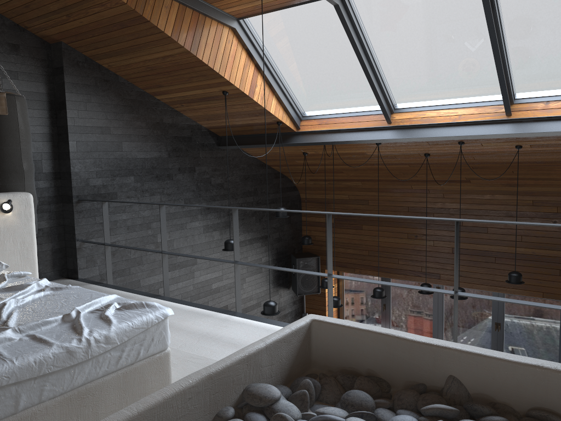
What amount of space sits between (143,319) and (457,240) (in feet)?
6.52

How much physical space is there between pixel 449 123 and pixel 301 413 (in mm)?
4345

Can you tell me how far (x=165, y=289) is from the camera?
15.7 feet

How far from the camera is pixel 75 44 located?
5.25 metres

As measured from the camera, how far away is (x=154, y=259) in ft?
21.0

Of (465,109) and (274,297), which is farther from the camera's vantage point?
(274,297)

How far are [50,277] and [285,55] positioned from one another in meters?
3.72

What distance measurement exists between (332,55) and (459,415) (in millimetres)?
4500

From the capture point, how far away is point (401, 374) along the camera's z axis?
200cm

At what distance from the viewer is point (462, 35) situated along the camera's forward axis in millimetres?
4680

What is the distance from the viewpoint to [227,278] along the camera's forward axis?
7.60m

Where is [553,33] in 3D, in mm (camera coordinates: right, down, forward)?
(2433, -1565, 4329)

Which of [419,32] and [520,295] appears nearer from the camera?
[419,32]

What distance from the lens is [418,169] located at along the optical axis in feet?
23.0

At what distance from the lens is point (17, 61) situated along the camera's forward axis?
200 inches

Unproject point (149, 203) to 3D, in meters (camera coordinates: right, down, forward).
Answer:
(-1.29, -0.06, 4.77)

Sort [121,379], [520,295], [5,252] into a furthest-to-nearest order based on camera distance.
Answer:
[520,295]
[5,252]
[121,379]

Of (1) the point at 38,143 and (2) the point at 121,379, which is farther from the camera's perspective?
(1) the point at 38,143

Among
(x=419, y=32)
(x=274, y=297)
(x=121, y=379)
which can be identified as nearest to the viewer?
(x=121, y=379)

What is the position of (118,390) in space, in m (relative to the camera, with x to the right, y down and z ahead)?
(-0.69, 0.77, 2.07)

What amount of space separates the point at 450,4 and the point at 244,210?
14.6 feet

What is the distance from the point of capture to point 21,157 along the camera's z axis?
431 cm

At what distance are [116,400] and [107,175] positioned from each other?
4.13 m
